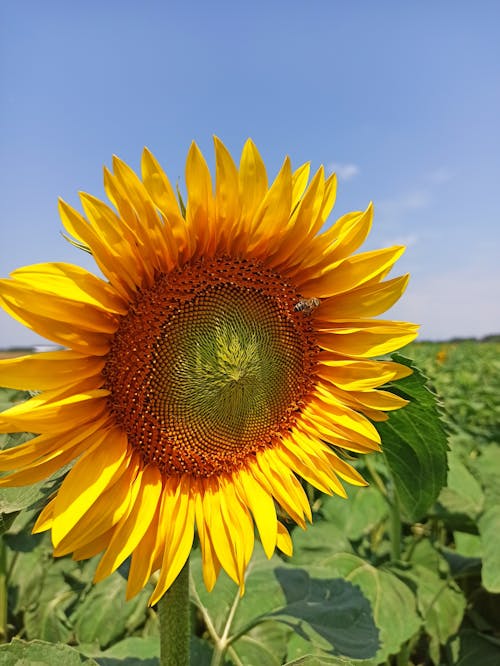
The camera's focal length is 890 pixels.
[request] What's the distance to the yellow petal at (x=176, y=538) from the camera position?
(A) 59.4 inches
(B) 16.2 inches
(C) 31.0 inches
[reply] (B)
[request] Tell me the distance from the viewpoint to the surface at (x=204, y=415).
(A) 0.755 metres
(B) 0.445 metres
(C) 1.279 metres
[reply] (B)
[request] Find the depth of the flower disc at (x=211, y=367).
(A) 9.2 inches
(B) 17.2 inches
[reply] (B)
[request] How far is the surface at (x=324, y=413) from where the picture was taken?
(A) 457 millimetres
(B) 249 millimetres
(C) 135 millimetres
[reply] (A)
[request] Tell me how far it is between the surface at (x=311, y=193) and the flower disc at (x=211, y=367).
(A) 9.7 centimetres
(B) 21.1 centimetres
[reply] (A)
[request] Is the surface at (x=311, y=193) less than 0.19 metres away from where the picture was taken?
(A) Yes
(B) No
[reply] (B)
